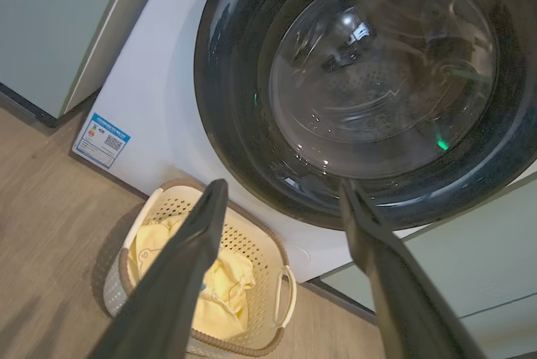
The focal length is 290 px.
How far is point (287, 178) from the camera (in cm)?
47.2
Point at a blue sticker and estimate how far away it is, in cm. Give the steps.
Pixel: (103, 141)
Edges: (84, 130), (118, 154)
Size in pixels = sqrt((118 - 84)^2 + (154 - 130)^2) = 42 px
True size: about 6.9 cm
Distance = focal length * true size / size in pixels = 290 * 6.9 / 42 = 47.6 cm
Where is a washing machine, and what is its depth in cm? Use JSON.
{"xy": [412, 65], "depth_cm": 39.6}
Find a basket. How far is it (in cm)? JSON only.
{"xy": [250, 238], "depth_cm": 59.4}
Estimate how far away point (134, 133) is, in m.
0.489
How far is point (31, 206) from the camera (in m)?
0.469
